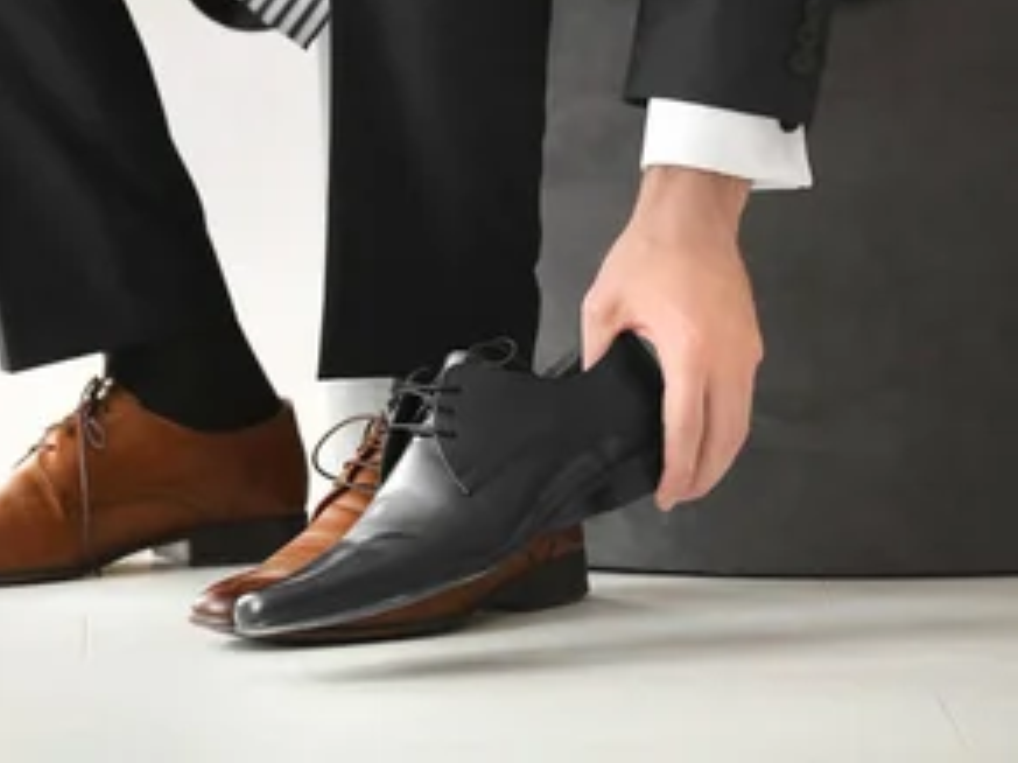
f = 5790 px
Operator: Estimate depth: the brown leather shoe at pixel <106, 502>. I need it in feet. Answer in a sentence.
Robot: From where the picture was taken, the brown leather shoe at pixel <106, 502> is about 11.5 feet away.
Operator: From where this photo was taken, how far away is the white shirt cuff at pixel <725, 145> in feet? Answer in a sentence.
Robot: Along the camera's viewing axis, the white shirt cuff at pixel <725, 145> is 10.4 feet out.
